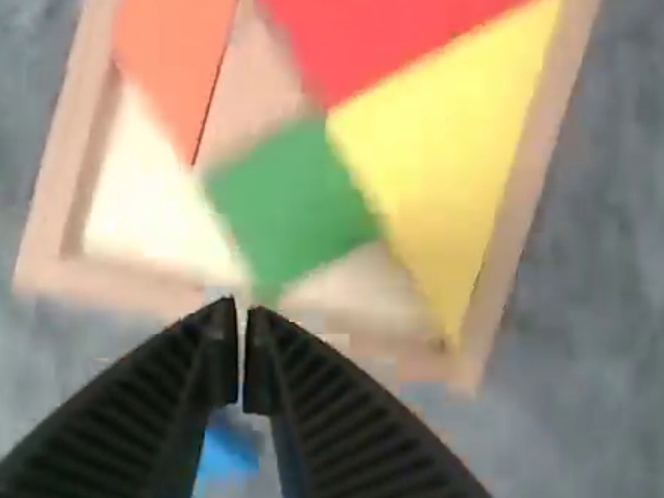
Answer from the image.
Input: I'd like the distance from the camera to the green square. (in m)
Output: From the look of it, the green square is 0.173 m from the camera.
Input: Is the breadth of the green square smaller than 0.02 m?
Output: no
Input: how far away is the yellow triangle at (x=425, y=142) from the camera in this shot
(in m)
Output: The distance between the lens and the yellow triangle at (x=425, y=142) is 0.175 m.
